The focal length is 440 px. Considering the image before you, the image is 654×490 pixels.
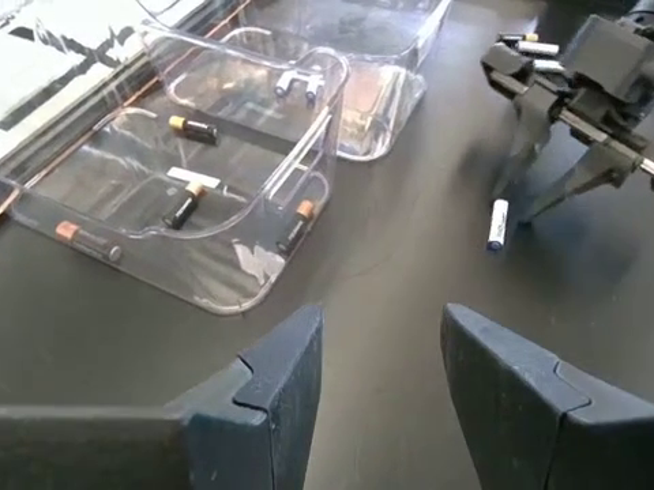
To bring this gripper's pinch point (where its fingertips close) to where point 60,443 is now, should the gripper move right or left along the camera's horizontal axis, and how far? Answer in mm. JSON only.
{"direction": "left", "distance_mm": 35}

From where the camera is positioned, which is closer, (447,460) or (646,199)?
(447,460)

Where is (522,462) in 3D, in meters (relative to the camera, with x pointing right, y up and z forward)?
(0.030, -0.033, 0.066)

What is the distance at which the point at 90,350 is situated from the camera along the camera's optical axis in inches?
11.26

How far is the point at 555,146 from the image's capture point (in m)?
0.384

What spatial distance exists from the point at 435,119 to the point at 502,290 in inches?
7.27

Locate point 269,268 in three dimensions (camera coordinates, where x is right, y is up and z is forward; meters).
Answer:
(-0.040, -0.016, 0.307)

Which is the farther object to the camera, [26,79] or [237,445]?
[26,79]

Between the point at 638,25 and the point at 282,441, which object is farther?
the point at 638,25

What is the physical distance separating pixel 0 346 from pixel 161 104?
24.6cm

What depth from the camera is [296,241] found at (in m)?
0.326

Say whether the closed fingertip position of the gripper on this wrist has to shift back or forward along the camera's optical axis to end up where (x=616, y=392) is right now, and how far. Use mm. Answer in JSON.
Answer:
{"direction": "back", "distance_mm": 46}

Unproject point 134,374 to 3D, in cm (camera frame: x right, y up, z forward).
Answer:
(-11.9, -8.1, 27.5)

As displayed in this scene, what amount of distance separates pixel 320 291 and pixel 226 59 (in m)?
0.192

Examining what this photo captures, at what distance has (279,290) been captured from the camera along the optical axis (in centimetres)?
30.7

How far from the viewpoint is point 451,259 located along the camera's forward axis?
318mm

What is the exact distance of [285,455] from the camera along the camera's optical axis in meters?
0.068

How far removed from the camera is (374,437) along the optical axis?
0.819 ft

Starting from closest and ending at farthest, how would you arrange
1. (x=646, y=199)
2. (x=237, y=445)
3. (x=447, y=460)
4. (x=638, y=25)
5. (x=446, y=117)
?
(x=237, y=445) < (x=447, y=460) < (x=638, y=25) < (x=646, y=199) < (x=446, y=117)

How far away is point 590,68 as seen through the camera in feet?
0.868

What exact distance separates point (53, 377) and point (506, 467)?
0.289 m

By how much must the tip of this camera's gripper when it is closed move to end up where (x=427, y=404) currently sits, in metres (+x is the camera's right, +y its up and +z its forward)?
(0.046, -0.075, 0.150)

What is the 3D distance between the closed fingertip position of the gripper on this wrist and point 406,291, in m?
0.199

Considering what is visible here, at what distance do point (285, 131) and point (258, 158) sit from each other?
0.036 metres

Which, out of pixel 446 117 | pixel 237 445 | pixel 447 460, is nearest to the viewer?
pixel 237 445

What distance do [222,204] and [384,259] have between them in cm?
13.5

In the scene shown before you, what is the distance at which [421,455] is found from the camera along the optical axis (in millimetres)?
243
